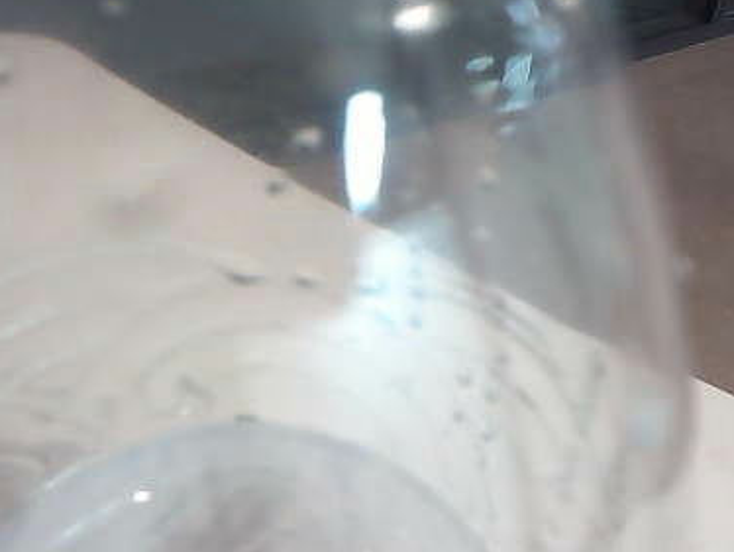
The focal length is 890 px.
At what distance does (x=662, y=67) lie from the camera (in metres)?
2.219

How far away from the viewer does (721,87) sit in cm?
214.7

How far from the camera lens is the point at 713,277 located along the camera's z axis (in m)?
1.529

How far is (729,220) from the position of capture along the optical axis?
1678mm

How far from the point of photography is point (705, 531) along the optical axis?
26.5 cm

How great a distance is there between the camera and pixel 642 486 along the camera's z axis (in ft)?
0.916

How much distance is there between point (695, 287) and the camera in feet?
4.933

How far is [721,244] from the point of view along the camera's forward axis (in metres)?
1.615

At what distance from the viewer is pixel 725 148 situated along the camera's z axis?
6.265 feet
